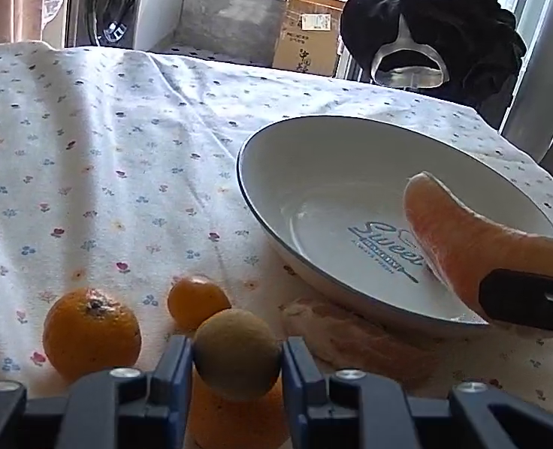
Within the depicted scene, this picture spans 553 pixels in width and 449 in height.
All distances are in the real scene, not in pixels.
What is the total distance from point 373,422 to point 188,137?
0.34m

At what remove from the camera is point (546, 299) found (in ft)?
0.56

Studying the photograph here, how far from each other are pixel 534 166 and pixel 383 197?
9.44 inches

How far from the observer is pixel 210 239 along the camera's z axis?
30.6 centimetres

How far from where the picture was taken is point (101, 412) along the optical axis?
84 millimetres

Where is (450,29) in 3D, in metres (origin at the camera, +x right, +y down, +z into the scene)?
(0.403, -0.442, 1.182)

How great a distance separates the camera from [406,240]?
0.34 metres

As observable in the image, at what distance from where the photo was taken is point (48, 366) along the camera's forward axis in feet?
0.69

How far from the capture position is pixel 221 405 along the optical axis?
0.592ft

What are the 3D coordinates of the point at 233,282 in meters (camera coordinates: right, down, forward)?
(-0.022, 0.030, 0.284)

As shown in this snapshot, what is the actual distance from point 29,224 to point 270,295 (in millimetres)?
135

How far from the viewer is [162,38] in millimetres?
2621

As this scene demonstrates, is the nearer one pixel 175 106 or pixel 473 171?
pixel 473 171

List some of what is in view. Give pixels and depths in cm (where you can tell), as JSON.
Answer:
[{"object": "pale peeled citrus segment", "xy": [360, 344], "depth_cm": 23.1}, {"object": "small round tan-brown fruit", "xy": [236, 353], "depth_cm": 13.8}, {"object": "smaller glossy orange fruit", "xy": [200, 300]}, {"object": "mandarin", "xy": [91, 332], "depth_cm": 19.7}]

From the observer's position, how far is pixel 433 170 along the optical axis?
1.299 ft

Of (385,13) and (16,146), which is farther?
(385,13)

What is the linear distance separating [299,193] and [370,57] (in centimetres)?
102.0

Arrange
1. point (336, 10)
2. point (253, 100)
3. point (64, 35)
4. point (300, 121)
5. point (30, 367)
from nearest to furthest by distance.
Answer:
point (30, 367) < point (300, 121) < point (253, 100) < point (64, 35) < point (336, 10)
